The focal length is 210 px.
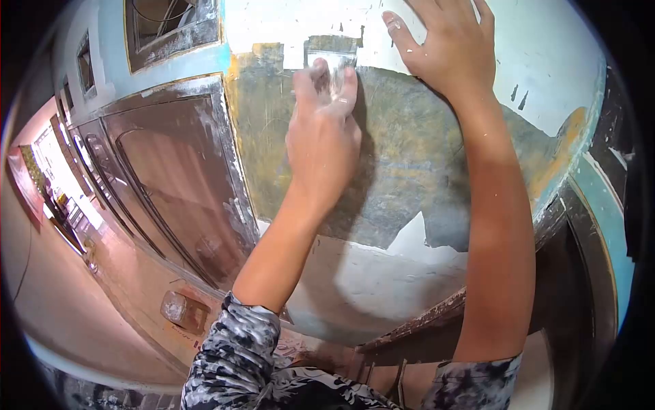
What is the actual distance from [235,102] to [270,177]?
15.4cm

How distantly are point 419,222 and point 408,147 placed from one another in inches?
5.92

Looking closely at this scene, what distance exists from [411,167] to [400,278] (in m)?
0.339

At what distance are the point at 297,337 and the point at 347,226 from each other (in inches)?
71.06

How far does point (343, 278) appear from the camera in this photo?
1.935 ft

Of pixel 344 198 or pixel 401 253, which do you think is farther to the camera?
pixel 401 253

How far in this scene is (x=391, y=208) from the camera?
345 millimetres

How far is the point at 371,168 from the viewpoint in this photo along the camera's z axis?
0.301 metres

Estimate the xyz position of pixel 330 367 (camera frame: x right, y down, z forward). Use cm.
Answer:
(8.3, 125.8, 130.9)

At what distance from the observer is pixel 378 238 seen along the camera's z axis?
1.356ft

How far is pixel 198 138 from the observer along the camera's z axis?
386 millimetres

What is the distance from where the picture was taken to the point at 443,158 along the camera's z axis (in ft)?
0.812

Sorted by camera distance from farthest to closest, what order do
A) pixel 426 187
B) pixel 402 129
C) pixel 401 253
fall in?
pixel 401 253 → pixel 426 187 → pixel 402 129

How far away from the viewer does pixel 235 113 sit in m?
0.298

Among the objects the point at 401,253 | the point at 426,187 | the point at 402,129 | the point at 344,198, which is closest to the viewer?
the point at 402,129

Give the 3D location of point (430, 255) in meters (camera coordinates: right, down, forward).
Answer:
(0.237, 0.099, 0.394)

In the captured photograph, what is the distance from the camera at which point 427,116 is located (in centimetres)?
21.8

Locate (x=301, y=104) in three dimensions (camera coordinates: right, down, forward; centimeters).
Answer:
(-1.8, -10.4, 19.0)

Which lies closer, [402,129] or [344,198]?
[402,129]

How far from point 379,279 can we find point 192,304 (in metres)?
1.968

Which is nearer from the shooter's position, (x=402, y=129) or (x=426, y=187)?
(x=402, y=129)

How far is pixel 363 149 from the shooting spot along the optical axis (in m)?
0.284

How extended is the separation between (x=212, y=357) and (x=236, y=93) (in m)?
0.380
